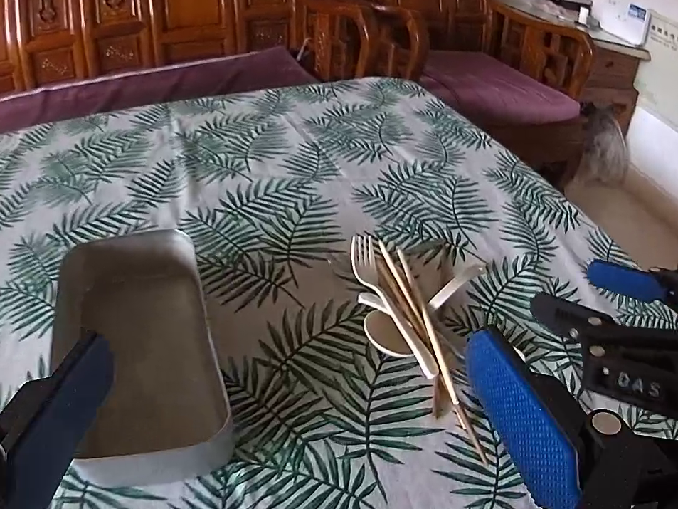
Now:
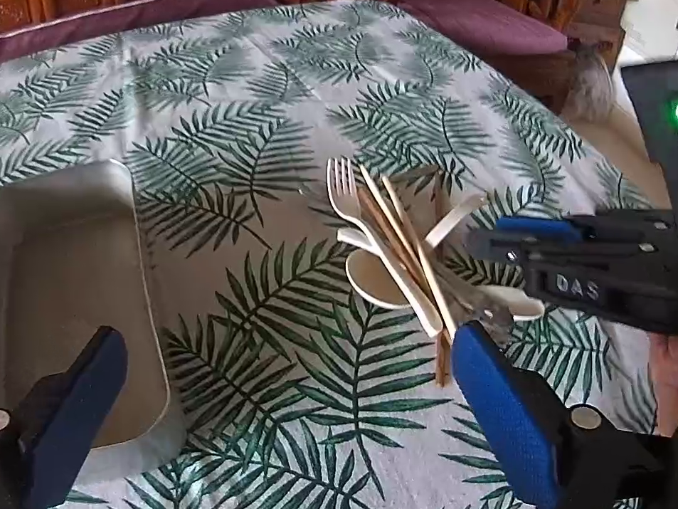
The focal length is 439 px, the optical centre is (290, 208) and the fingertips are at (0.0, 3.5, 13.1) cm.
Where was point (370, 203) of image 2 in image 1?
[385, 272]
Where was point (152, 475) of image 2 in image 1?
[205, 479]
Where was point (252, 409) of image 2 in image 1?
[286, 431]
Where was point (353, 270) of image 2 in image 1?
[369, 327]
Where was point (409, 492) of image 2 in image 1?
[407, 499]
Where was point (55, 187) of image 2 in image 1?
[126, 249]
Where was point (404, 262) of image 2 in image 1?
[411, 321]
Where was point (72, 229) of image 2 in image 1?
[139, 284]
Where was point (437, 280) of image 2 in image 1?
[436, 336]
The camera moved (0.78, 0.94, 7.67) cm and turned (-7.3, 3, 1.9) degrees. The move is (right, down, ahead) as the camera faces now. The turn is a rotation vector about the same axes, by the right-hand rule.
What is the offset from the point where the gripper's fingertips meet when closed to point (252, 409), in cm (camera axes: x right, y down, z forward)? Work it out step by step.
Same point in image 1: (286, 431)
Lens distortion: too large to triangulate
Estimated depth ≈ 22.8 cm
Right of the camera ≈ -2.2 cm
Down from the camera ≈ 11.3 cm
From the fingertips = (right, down, depth) - fingertips = (-2.2, 11.3, 22.8) - (0.0, 3.5, 13.1) = (-2.2, 7.8, 9.7) cm
Would the fingertips close on that exact spot? no
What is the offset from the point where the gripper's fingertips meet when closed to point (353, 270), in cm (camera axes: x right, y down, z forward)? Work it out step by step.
Same point in image 1: (369, 327)
Lens distortion: small
With the camera's turn undone = (369, 327) rotated by (7.3, -3, -1.9) degrees = (347, 266)
Disparity in x = 347 - 353 = -6 px, too small to triangulate
Estimated depth ≈ 27.1 cm
Right of the camera = (x - centre x) * depth / focal length = (353 - 290) * 27.1 / 439 = 3.9 cm
Down from the camera = (y - centre y) * depth / focal length = (270 - 208) * 27.1 / 439 = 3.8 cm
From the fingertips = (right, down, depth) - fingertips = (3.9, 3.8, 27.1) - (0.0, 3.5, 13.1) = (3.9, 0.3, 14.0) cm
Would the fingertips close on that exact spot? no
